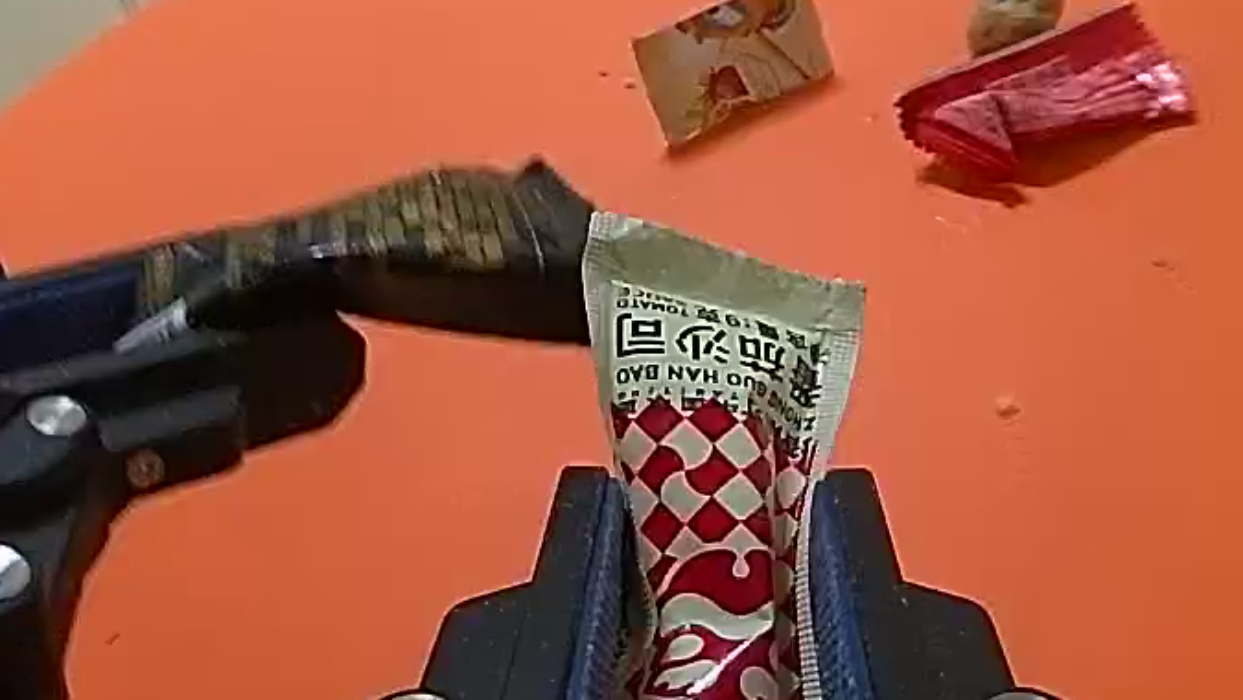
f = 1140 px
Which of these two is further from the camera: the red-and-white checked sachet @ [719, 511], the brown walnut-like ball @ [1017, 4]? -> the brown walnut-like ball
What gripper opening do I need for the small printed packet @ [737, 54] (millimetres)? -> about 30 millimetres
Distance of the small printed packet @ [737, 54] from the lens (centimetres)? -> about 29.6 centimetres
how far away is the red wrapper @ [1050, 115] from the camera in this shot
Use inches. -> about 10.3 inches
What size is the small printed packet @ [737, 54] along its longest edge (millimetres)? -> about 52 millimetres
